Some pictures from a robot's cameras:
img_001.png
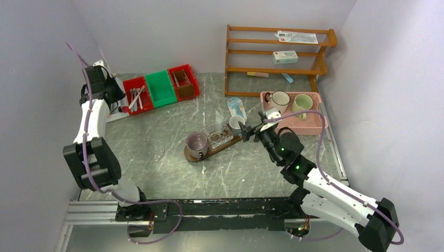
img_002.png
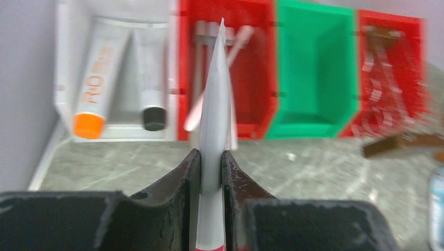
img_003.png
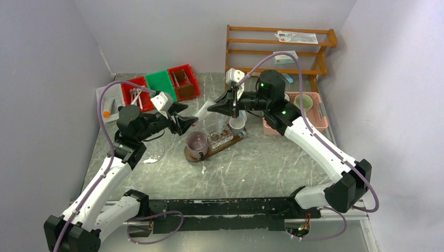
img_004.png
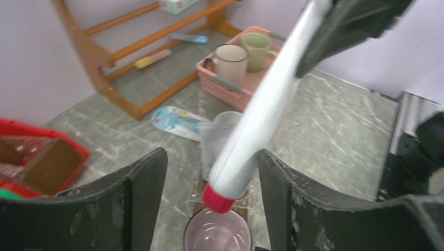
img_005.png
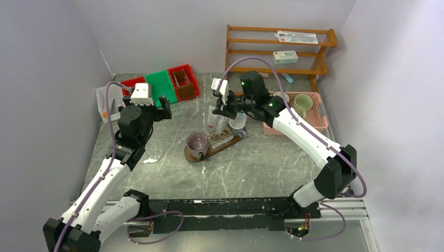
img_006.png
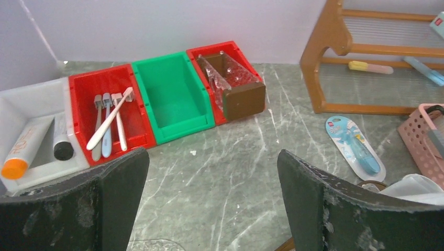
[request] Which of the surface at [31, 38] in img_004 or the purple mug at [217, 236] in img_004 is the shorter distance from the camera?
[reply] The purple mug at [217, 236] in img_004
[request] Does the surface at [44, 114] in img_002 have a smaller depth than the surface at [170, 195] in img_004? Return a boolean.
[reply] True
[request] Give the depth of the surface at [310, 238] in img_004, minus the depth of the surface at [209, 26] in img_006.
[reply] -46.6 cm
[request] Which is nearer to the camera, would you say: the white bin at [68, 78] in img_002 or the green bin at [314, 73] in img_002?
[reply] The white bin
